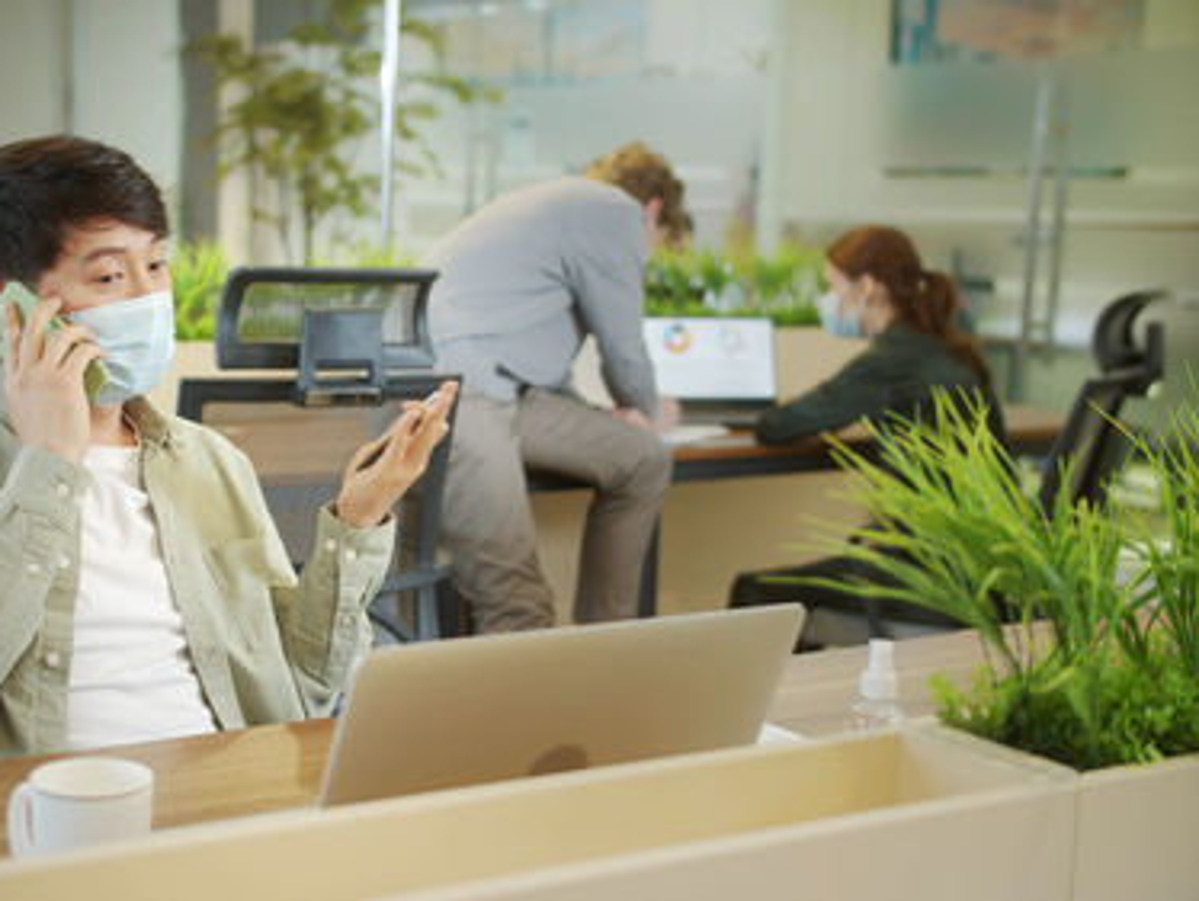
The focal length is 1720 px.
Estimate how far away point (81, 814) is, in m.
1.08
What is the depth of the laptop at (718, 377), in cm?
448.0
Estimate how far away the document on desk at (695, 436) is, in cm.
400.0
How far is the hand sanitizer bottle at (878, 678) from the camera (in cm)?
144.9
